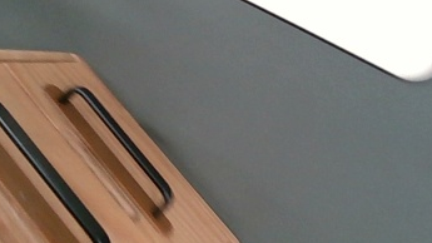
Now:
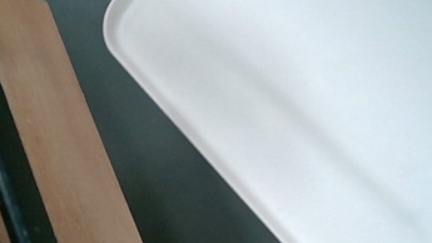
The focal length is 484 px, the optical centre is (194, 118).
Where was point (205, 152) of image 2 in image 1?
[248, 3]
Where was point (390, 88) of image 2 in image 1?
out of view
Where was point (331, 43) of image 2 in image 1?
out of view
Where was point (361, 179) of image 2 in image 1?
out of view
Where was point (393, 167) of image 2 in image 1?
out of view
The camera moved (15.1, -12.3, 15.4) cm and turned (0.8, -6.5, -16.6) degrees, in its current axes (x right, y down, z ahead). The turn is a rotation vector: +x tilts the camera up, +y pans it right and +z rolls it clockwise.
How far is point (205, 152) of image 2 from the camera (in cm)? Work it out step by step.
In image 1: (248, 3)
Lens distortion: small
Corrected for the turn = (248, 3) rotated by (-0.8, 6.5, 16.6) degrees = (334, 36)
Parallax in x = 334 - 205 = 129 px
Pixels from centre = 334 - 194 = 140 px
Depth = (focal length · move right - pixels from centre · move ahead) / parallax = (484 · 15.1 - 140 · 15.4) / 129 = (7308.4 - 2156) / 129 = 5152.4 / 129 = 39.9 cm
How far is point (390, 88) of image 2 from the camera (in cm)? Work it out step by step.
In image 1: out of view, so can't triangulate
Estimated depth ≈ 34.3 cm
